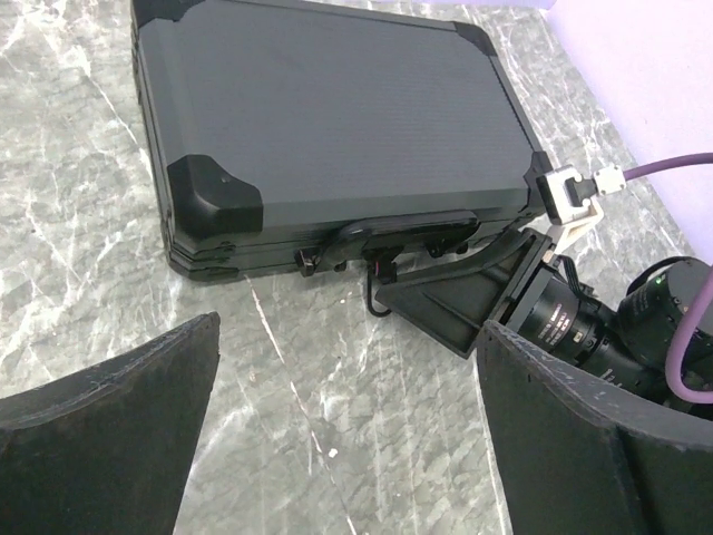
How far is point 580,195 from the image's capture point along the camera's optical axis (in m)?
0.343

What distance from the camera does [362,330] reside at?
407mm

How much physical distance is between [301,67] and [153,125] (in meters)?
0.116

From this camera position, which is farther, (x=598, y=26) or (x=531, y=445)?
(x=598, y=26)

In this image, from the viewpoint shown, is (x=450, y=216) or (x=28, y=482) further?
(x=450, y=216)

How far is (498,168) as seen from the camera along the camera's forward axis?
0.405m

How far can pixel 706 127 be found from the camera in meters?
0.627

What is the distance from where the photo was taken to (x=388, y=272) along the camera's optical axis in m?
0.406

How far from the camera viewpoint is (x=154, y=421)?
10.7cm

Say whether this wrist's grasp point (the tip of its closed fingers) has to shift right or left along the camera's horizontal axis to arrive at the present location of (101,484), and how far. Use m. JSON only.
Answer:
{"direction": "left", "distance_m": 0.043}

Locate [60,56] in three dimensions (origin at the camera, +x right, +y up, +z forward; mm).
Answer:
(-245, 175, 400)

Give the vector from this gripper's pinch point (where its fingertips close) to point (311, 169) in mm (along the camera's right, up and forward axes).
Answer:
(-27, 84, 178)

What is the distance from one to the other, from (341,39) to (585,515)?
393mm

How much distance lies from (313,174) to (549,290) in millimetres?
185

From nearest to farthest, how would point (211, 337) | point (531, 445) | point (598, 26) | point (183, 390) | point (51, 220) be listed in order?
point (531, 445) → point (183, 390) → point (211, 337) → point (51, 220) → point (598, 26)

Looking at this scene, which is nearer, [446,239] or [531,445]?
[531,445]

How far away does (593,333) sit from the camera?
13.43 inches

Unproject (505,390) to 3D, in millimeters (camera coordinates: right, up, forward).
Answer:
(37, -30, 118)

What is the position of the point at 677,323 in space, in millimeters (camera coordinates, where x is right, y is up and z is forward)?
(198, -35, 289)

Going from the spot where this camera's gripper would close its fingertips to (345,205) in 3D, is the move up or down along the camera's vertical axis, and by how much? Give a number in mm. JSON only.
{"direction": "up", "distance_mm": 61}

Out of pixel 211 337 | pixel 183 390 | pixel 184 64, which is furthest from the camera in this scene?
pixel 184 64

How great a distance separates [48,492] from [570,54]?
87.3cm

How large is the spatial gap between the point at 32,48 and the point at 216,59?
179mm

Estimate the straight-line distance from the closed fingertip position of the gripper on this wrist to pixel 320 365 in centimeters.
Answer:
24.0

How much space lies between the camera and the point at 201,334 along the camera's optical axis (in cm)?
13.6

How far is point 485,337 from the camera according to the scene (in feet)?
0.461

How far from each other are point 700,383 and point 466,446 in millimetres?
178
